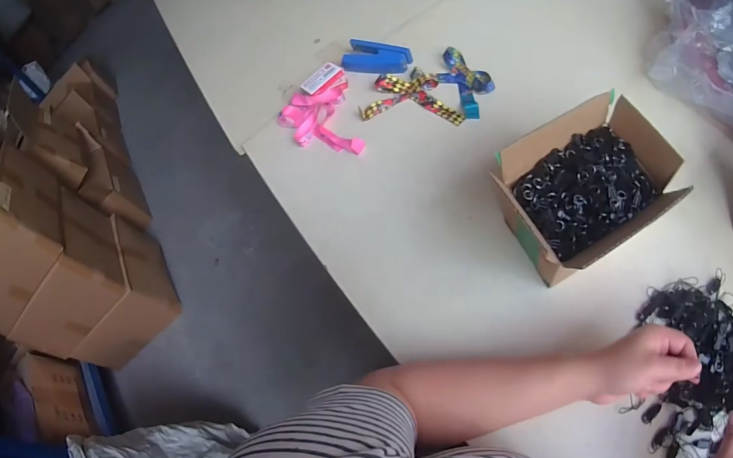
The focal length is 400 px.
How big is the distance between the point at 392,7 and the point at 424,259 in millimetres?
520

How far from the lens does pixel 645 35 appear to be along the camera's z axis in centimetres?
50.4

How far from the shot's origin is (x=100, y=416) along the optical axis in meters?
1.215

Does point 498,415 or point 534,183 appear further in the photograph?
point 534,183

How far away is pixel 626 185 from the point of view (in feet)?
1.094

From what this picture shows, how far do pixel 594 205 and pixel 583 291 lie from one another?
0.119 meters

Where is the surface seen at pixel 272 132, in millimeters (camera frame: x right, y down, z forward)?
(-159, -160, 652)

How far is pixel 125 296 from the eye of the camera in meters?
1.239

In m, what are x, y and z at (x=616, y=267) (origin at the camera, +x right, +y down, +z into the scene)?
(0.288, 0.048, 0.400)

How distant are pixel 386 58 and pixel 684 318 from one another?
57.1 cm

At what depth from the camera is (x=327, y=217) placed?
1.824 feet

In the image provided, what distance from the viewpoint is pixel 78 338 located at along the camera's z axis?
1.184 meters

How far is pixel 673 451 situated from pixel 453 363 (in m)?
0.274

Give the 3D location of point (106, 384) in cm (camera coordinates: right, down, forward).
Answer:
(-114.0, 67.8, 138.7)

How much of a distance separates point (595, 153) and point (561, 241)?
4.02 inches

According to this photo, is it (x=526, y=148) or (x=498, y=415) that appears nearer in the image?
(x=498, y=415)

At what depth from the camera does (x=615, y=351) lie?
288mm

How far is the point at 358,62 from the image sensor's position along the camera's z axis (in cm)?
63.3

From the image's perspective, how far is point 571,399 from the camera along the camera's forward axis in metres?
0.309

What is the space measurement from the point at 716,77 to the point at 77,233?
1.739 metres
